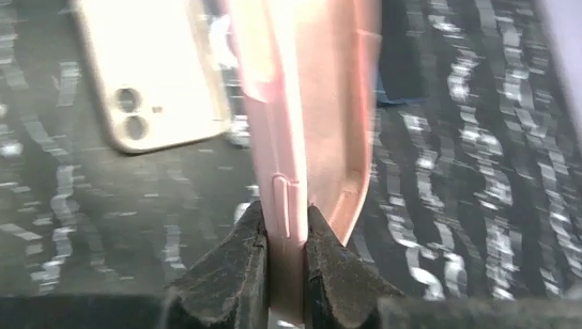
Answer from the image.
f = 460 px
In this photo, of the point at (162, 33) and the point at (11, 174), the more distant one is the point at (162, 33).
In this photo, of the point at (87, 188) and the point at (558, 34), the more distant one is the point at (558, 34).
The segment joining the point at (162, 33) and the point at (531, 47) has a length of 494 mm.
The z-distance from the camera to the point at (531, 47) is 591 mm.
